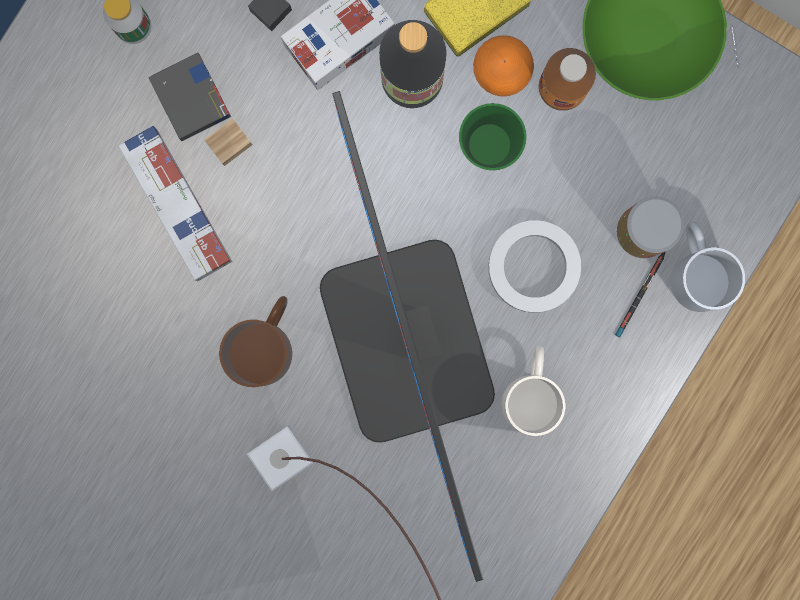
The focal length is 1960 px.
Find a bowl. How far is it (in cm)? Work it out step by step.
Location: (654, 44)
Endpoints: (586, 50), (722, 50)
Apparent span = 722 − 586 = 136 px
Physical span ≈ 16.3 cm
Depth = focal length × physical span ÷ apparent span = 1960 × 16.3 ÷ 136 = 234.9 cm
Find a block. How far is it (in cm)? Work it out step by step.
Location: (228, 142)
Endpoints: (214, 153), (242, 131)
Apparent span = √((242 − 214)² + (153 − 131)²) = 36 px
Physical span ≈ 4.3 cm
Depth = focal length × physical span ÷ apparent span = 1960 × 4.3 ÷ 36 = 234.1 cm
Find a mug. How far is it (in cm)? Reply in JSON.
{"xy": [534, 401], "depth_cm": 238.3}
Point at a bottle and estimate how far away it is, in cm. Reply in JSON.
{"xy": [127, 20], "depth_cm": 229.2}
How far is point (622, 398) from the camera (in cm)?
238.7
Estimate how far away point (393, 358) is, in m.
2.379
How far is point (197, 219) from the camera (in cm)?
235.7
